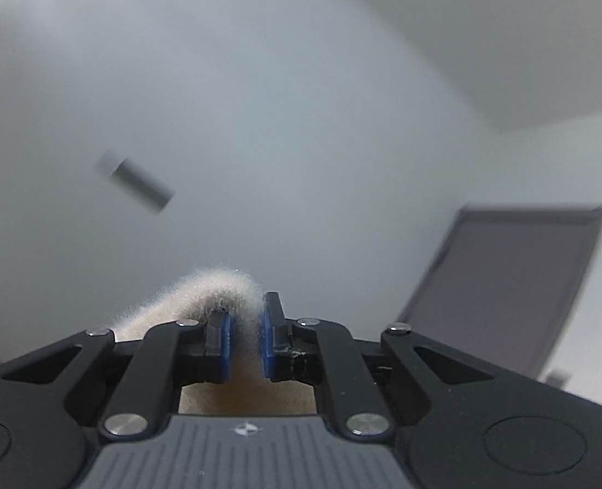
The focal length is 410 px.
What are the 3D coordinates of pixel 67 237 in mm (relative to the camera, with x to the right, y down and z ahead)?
(-1029, -14, 1614)

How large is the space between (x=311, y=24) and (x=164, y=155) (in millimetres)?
998

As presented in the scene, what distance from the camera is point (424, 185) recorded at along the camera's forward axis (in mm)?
2177

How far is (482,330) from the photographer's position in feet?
5.429

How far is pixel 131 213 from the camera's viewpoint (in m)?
1.704

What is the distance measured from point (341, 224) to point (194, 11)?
127.3 cm

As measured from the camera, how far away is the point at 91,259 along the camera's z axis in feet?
5.448

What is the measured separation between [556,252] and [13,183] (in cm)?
241.0

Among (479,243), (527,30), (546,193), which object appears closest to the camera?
(527,30)

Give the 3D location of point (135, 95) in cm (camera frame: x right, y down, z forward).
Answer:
(-73.5, -66.3, 164.7)

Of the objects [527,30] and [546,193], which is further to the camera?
[546,193]

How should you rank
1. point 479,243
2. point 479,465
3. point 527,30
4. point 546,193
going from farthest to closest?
point 479,243 → point 546,193 → point 527,30 → point 479,465

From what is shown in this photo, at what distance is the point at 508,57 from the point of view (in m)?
1.717

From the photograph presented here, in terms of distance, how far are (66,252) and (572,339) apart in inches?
82.76

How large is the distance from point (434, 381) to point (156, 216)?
1.799 m

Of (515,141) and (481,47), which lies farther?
(515,141)

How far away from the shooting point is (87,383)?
0.072 m

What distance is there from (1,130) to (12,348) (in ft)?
3.408

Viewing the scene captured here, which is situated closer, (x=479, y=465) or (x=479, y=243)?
(x=479, y=465)

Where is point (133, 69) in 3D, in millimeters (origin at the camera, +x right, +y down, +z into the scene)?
(-749, -790, 1629)

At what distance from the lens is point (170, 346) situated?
9.0 centimetres

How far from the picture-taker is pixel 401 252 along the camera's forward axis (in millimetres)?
2173

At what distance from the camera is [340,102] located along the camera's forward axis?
77.60 inches
